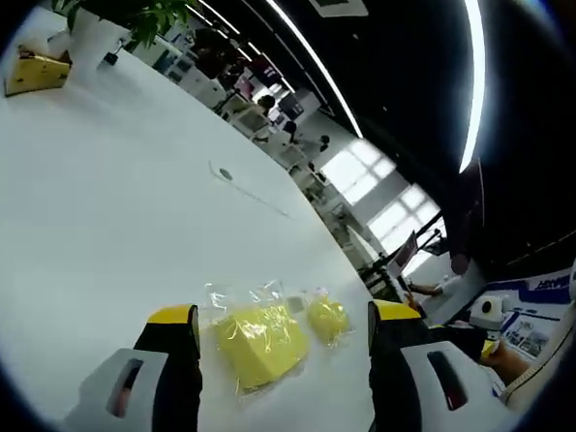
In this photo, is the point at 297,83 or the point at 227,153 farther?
the point at 297,83

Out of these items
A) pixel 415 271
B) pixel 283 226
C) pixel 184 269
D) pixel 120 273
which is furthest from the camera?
pixel 415 271

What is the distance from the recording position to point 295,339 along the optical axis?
0.628ft

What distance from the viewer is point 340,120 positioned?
6.172 m

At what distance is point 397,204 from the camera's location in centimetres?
469.3

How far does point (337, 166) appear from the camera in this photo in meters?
5.800

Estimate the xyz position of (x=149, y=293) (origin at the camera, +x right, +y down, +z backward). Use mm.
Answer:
(-119, 68, -138)

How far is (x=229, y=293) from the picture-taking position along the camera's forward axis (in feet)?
0.729

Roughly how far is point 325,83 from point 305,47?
1803 millimetres

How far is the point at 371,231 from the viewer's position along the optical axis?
478.4cm

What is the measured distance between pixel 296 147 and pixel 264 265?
9.546ft

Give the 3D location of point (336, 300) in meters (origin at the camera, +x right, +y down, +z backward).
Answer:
(0.119, 0.208, -0.465)

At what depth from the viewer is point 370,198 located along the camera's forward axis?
508.9 cm

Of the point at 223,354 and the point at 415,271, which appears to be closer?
the point at 223,354

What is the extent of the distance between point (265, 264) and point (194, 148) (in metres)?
0.301

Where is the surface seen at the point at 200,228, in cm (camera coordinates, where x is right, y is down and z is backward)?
(-11.8, 1.7, -26.2)

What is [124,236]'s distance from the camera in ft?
0.488

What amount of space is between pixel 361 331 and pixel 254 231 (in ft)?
1.228

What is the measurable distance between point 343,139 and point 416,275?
442.9cm

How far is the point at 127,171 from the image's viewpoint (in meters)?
0.198

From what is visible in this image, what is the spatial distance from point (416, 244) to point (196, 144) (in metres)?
1.178

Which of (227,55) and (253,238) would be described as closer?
(253,238)

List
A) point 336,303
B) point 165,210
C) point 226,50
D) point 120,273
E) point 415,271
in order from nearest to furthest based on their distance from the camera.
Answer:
point 120,273 < point 165,210 < point 336,303 < point 226,50 < point 415,271
